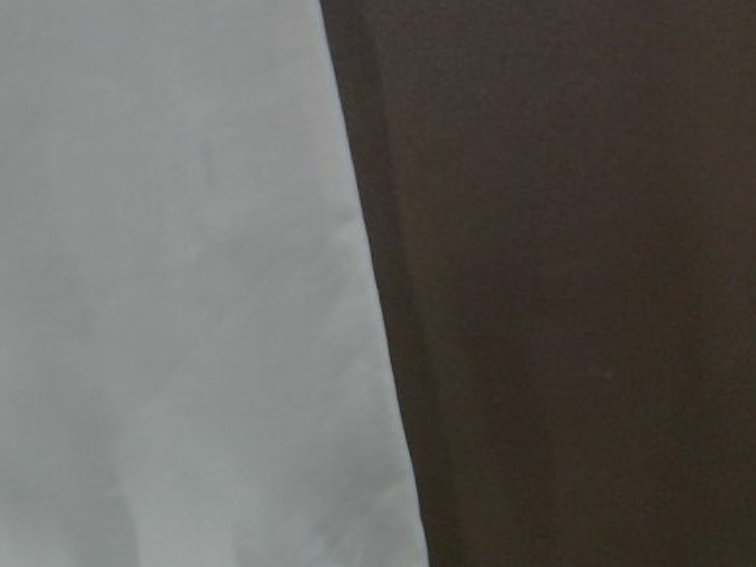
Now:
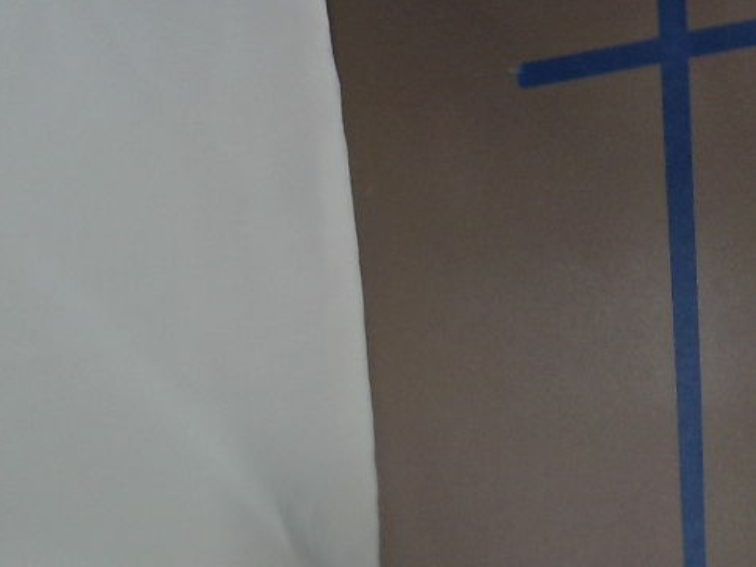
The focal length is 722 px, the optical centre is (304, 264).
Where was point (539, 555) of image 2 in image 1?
out of view
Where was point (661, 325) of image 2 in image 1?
out of view
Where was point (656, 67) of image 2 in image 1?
out of view
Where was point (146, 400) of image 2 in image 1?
out of view
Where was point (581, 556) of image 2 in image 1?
out of view
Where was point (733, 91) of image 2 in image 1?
out of view
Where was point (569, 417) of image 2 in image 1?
out of view
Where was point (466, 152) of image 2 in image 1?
out of view
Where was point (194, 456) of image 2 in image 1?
out of view
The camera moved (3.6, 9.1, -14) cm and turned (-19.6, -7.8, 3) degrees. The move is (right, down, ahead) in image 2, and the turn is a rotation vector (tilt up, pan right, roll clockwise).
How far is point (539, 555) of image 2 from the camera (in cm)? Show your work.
In image 1: out of view, so can't triangulate
Depth by eye: about 34.2 cm
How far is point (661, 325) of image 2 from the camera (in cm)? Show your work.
In image 1: out of view, so can't triangulate
Depth by eye: about 30.4 cm
